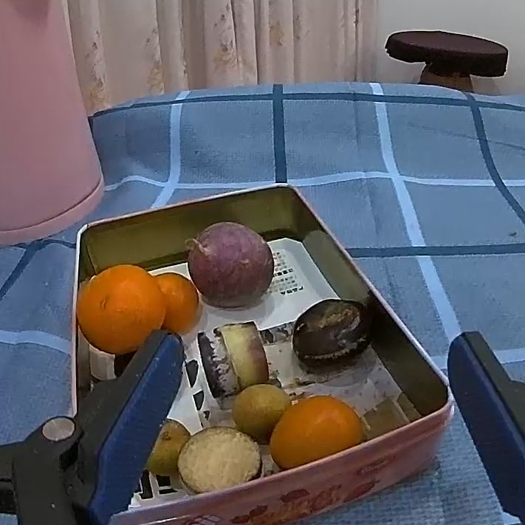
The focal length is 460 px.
Any idea how wide the purple round fruit is? Use a full sentence.
A gripper closing on the purple round fruit needs an opening of about 5 centimeters.
Farther one, the pink tin tray or the pink kettle? Use a full sentence.
Comparing the pink tin tray with the pink kettle, the object at greater depth is the pink kettle.
What is the Euclidean distance between the pink tin tray at x=165, y=521 and the pink kettle at x=1, y=48? Use a full sentence.
Measured in 3D, the distance from the pink tin tray at x=165, y=521 to the pink kettle at x=1, y=48 is 33 centimeters.
